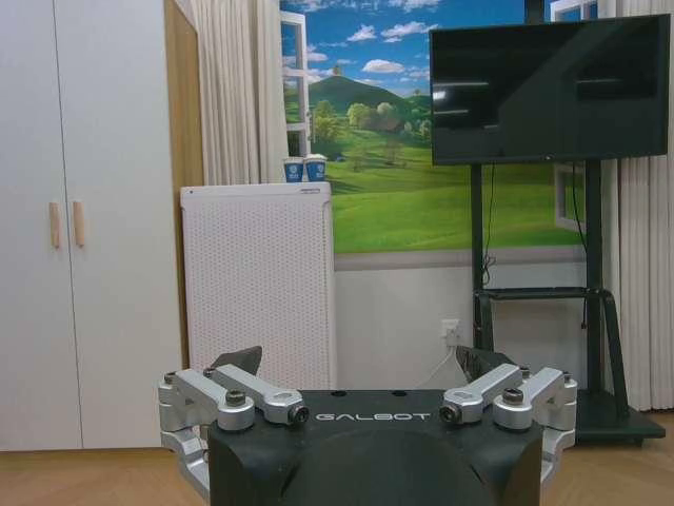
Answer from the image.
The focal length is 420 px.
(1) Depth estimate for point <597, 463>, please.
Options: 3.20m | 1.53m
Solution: 1.53m
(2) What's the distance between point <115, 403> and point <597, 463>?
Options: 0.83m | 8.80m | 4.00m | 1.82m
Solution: 1.82m
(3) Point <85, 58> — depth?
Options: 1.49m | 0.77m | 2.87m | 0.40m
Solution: 1.49m
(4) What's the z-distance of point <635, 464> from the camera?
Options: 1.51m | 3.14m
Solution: 1.51m
